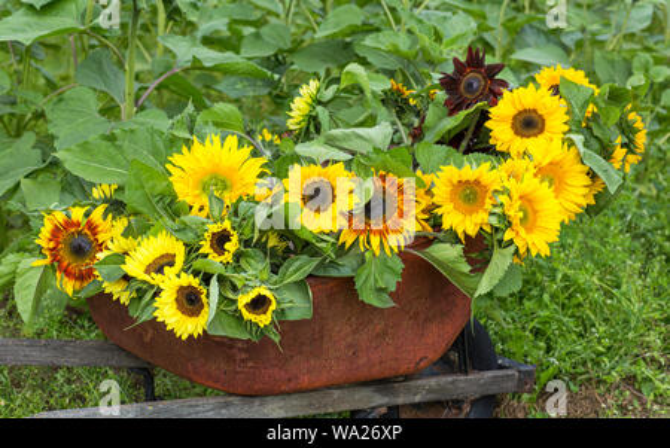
Figure out the length of the bouquet of sunflowers seen at 343,197. No need to be exact. ~3 feet
With the gripper opened to 0.3 feet, will the dark red sunflower seen at 472,82 fit between the fingers? nope
Work out how far the weathered wood plank seen at 320,396 is from the camera's viewpoint. No need to be exact. ~7 feet
From this vantage point, how far off is the rusted metal container seen at 311,341? No need to be exact. ~7 feet
